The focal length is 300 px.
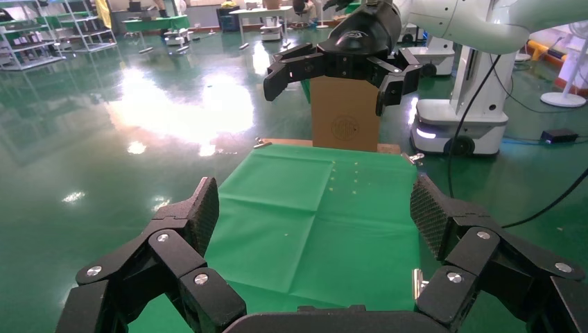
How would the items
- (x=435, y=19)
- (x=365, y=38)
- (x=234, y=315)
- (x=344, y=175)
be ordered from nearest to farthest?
(x=234, y=315), (x=365, y=38), (x=435, y=19), (x=344, y=175)

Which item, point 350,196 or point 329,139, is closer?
point 350,196

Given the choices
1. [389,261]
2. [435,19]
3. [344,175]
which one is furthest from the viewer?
[344,175]

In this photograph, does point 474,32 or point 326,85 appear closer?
point 474,32

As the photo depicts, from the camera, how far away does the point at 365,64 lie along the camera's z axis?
0.276 metres

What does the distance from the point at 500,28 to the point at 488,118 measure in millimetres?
1524

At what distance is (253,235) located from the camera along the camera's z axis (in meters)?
0.688

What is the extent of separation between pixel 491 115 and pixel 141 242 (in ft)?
6.702

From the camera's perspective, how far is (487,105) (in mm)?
1715

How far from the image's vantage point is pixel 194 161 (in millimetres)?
2081

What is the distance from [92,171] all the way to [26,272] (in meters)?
0.813

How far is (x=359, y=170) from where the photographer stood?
2.995 feet

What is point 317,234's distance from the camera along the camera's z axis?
696 millimetres

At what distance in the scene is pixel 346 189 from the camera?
2.737ft

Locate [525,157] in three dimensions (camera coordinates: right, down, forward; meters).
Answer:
(1.410, -0.080, 1.823)

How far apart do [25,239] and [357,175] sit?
1.683m

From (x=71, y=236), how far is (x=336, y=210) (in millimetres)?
1471

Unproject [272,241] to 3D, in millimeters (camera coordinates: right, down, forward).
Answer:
(-50, 160, 674)

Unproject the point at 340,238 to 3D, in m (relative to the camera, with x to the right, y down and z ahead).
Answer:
(0.105, 0.157, 0.687)

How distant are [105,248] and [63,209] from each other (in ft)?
1.550

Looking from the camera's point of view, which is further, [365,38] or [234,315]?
[365,38]

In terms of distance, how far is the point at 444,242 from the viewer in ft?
0.404

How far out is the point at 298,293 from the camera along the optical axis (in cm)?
57.0
